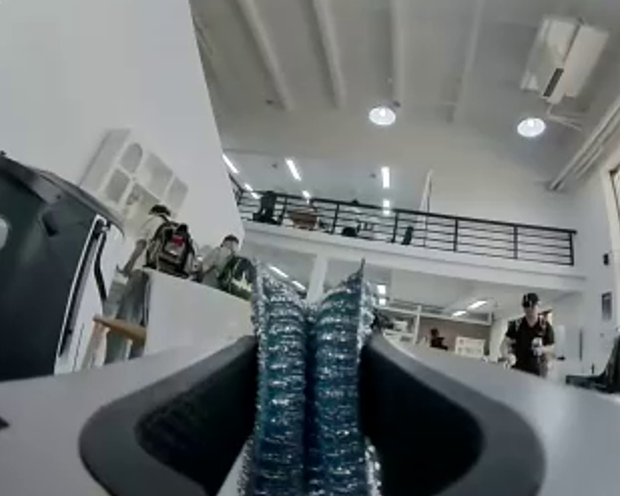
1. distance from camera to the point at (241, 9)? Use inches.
About 181.8in.
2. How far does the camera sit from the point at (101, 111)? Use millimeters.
Maybe 2028mm.
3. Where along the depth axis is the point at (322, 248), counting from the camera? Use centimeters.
That's 613.6cm.
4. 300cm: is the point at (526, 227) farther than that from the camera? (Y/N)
Y
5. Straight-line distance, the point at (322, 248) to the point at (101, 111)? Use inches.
They're about 184.1in apart.
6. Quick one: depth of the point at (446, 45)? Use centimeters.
I'd estimate 435.9cm.
